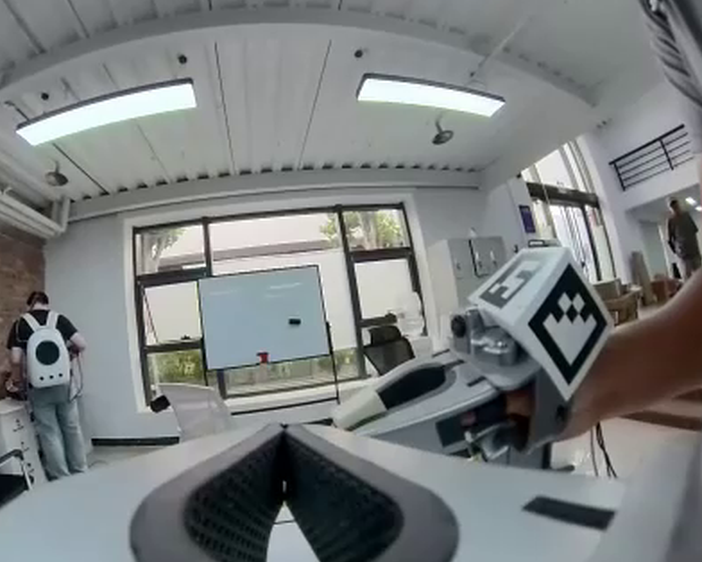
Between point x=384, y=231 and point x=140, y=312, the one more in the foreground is point x=140, y=312.
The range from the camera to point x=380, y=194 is three hundred fifty-two centimetres.
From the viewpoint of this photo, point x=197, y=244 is two hundred eighty-eight centimetres away.
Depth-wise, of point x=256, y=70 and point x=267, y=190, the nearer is point x=256, y=70.
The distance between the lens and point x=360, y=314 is three hundred thirty-seven centimetres.
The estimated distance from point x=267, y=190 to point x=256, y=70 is one hundred forty-six centimetres.
